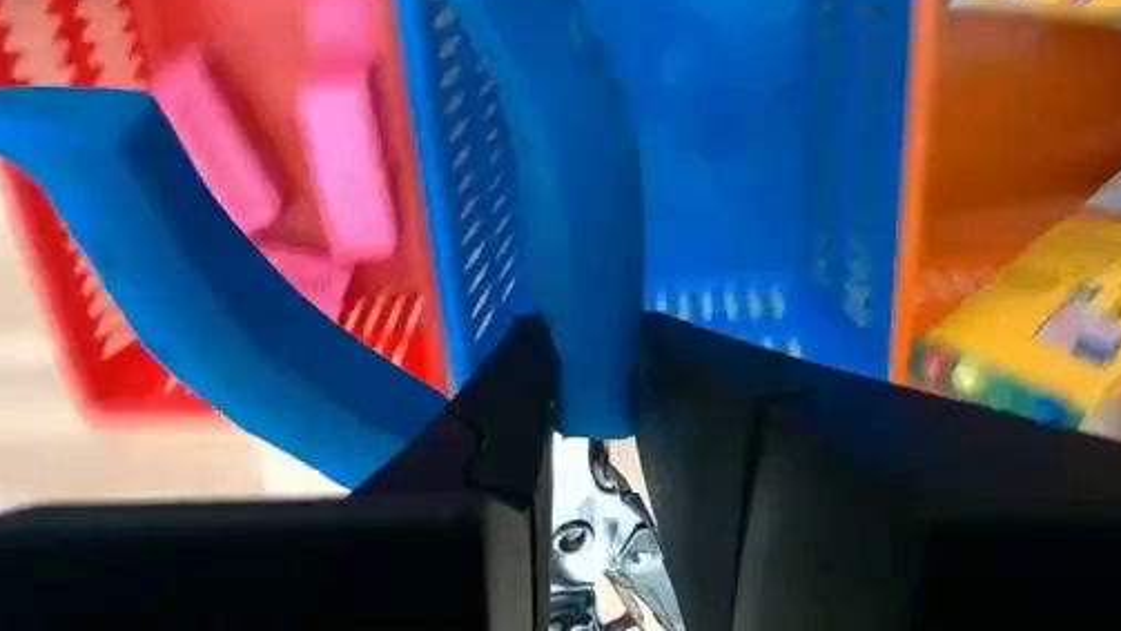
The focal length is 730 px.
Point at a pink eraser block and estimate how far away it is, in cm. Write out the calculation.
Location: (223, 152)
Edge pixels: (171, 64), (265, 225)
Size in pixels = sqrt((265 - 171)**2 + (225 - 64)**2) = 186 px
Actual size ~ 5.7 cm
Distance from the camera = focal length * actual size / size in pixels = 730 * 5.7 / 186 = 22.4 cm
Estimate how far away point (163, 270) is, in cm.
7.9
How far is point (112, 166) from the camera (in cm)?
7.3
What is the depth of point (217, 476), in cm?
28.9
